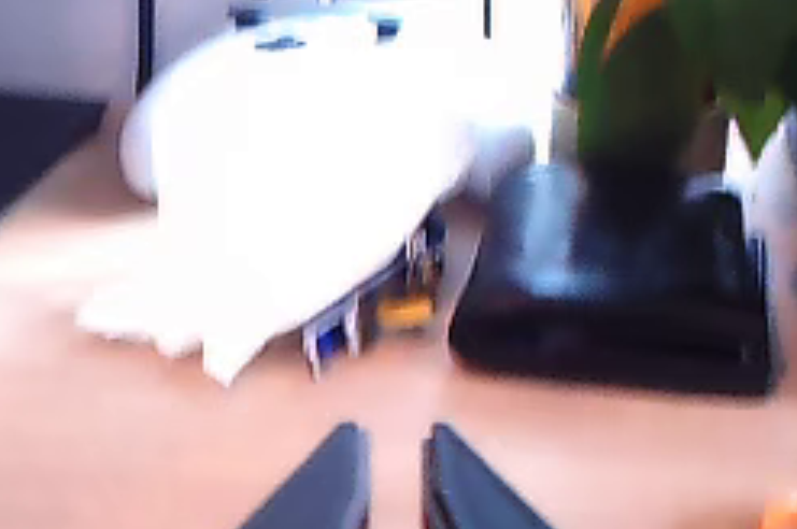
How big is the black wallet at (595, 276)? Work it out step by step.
Physical size ≈ 8.8 cm
Endpoints: (475, 266), (767, 291)
Size in pixels = sqrt((767 - 475)^2 + (291 - 266)^2) = 293 px
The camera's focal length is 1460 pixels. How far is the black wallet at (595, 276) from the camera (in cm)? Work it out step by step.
Depth = focal length * physical size / size in pixels = 1460 * 8.8 / 293 = 43.8 cm
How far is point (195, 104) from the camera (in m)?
0.501
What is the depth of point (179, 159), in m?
0.494
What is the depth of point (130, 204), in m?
0.554
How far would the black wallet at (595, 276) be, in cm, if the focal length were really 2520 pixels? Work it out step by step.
Depth = focal length * physical size / size in pixels = 2520 * 8.8 / 293 = 75.7 cm
